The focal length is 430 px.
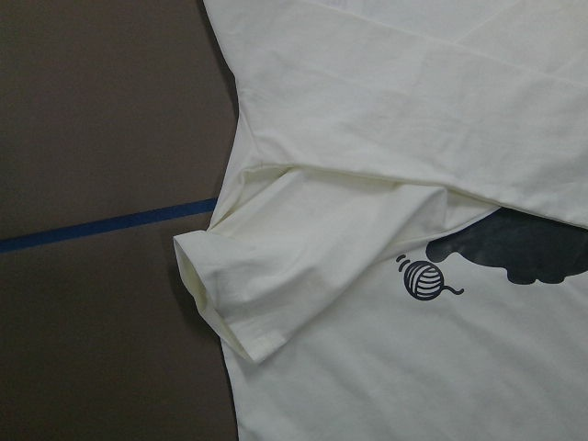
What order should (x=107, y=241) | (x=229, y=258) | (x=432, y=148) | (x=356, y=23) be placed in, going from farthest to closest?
(x=356, y=23), (x=432, y=148), (x=107, y=241), (x=229, y=258)

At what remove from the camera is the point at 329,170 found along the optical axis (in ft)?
1.128

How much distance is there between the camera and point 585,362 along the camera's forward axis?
0.322 metres

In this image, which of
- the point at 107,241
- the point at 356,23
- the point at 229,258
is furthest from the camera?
the point at 356,23

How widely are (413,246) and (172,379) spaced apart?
0.676 ft

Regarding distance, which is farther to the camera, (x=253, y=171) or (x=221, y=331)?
(x=253, y=171)

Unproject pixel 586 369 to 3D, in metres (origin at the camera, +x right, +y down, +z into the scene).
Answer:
(0.221, 0.111, 0.321)

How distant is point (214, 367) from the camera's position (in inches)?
12.18

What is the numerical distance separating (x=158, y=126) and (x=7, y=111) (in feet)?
0.395

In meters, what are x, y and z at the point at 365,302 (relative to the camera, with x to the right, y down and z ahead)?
(0.054, 0.061, 0.325)

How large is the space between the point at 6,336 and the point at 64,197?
10.8cm

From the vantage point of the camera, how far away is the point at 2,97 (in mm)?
344

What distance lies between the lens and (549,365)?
319 mm

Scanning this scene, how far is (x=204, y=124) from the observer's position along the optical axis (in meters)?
0.351

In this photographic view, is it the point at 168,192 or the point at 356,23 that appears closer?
the point at 168,192

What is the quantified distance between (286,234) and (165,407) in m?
0.150

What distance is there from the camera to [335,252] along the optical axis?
0.317m

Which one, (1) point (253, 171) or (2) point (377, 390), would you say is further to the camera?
(1) point (253, 171)

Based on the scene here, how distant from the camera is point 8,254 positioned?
317mm

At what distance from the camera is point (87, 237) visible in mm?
324

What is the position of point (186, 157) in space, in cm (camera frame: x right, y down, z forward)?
(-8.6, -5.3, 34.3)

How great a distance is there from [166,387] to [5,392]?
0.112 metres

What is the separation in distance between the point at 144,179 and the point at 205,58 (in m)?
0.117
